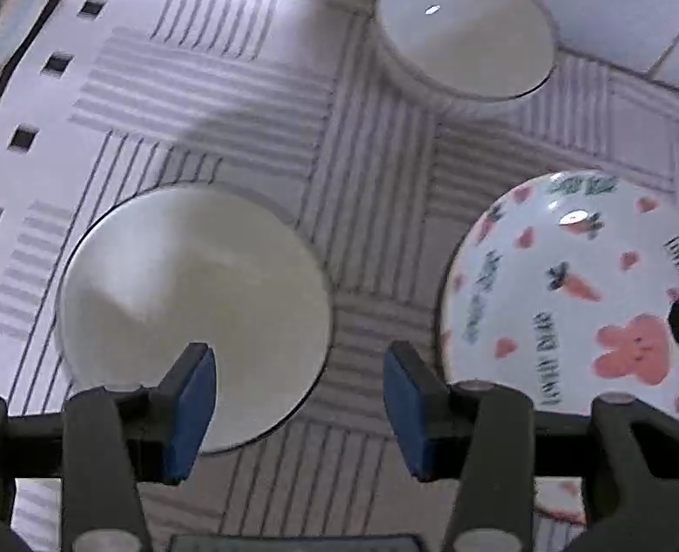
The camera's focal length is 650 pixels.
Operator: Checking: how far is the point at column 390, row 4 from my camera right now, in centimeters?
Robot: 39.3cm
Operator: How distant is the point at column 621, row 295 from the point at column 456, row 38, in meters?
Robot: 0.193m
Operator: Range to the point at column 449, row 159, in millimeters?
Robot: 418mm
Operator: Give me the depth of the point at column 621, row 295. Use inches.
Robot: 15.0in
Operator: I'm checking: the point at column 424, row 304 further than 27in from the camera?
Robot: no
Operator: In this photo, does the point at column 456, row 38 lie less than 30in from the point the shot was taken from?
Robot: yes
